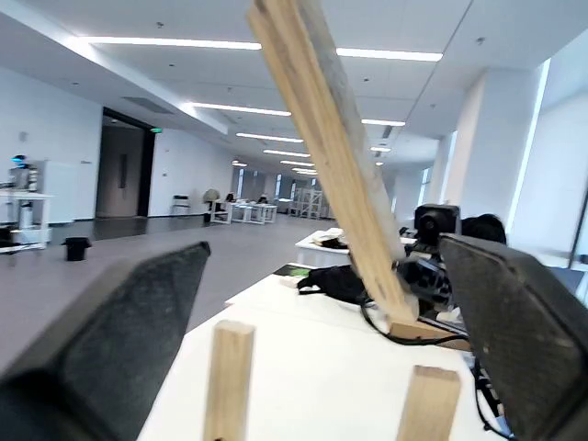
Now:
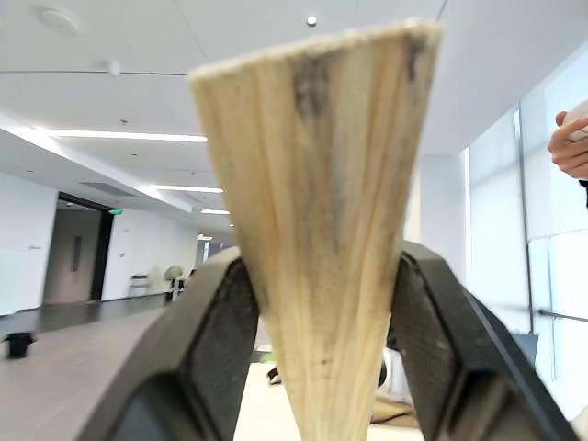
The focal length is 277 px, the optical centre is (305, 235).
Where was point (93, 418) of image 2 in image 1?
on the gripper
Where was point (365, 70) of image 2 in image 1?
moved
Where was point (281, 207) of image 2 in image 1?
moved
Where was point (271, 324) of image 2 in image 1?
moved
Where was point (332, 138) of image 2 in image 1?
out of view
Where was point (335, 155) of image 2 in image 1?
out of view
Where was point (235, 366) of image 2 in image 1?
on the gripper
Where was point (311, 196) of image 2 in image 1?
out of view
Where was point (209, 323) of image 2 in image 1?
on the gripper
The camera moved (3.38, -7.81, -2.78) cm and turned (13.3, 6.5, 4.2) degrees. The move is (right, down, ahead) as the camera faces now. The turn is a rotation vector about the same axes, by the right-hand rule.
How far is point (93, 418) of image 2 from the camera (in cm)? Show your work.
Same point in image 1: it moves with the camera, so can't triangulate
Estimated depth: about 4.3 cm
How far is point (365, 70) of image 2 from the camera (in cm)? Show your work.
Same point in image 1: it moved, so can't triangulate
Estimated depth: about 5.0 cm
